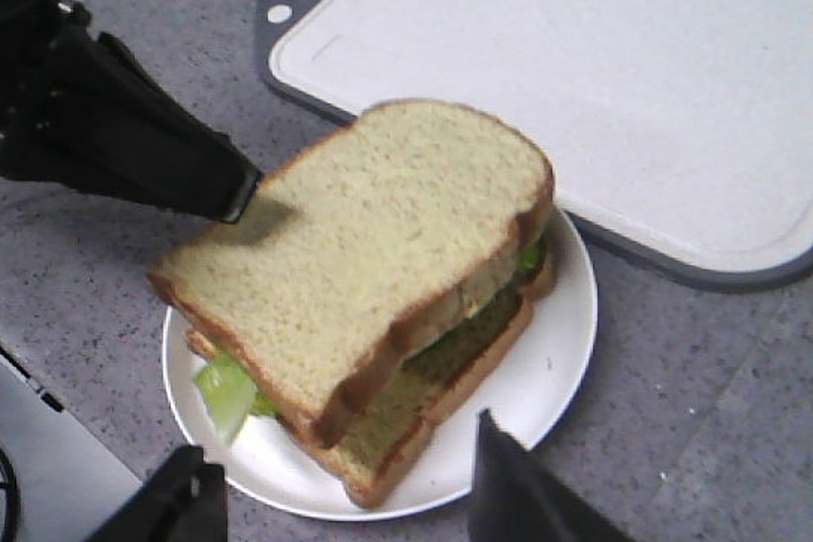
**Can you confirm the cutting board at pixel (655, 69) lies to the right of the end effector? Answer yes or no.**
Yes.

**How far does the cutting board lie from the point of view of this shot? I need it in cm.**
36.4

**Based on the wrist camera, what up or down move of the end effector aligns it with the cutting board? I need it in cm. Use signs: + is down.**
-4.5

